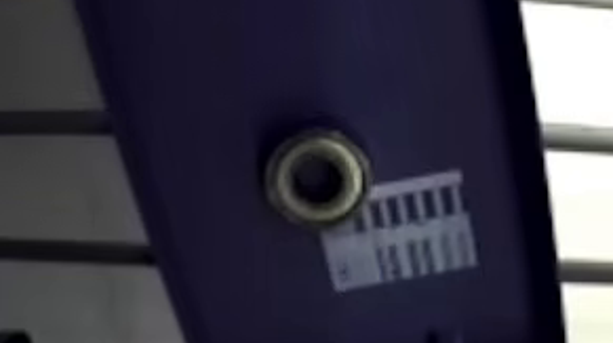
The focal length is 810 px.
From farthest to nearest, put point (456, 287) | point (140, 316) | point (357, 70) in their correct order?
point (140, 316)
point (456, 287)
point (357, 70)

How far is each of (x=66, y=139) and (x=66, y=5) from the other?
0.048 meters

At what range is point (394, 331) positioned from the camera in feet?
0.931

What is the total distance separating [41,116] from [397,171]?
0.129m

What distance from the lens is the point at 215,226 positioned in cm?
27.6

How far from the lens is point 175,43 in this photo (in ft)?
0.841

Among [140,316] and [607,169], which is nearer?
[607,169]

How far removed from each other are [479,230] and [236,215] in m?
0.082

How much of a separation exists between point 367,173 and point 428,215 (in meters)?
0.029

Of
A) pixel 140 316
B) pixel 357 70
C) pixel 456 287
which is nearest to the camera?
pixel 357 70

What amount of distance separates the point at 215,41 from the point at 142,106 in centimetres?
3.3

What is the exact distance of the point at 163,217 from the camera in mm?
274

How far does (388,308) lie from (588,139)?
0.301ft

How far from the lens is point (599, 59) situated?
9.94 inches

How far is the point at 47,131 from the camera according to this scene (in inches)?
11.00

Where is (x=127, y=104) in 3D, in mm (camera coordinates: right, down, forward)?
(-59, -23, 262)

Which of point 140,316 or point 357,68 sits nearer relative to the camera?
point 357,68

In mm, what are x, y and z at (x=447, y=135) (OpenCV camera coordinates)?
(45, -12, 259)

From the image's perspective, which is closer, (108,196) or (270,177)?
(270,177)

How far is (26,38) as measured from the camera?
26.7cm

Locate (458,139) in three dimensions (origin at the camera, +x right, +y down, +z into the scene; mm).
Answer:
(49, -11, 259)

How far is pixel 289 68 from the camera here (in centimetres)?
25.7

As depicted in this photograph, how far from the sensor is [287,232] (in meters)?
0.275
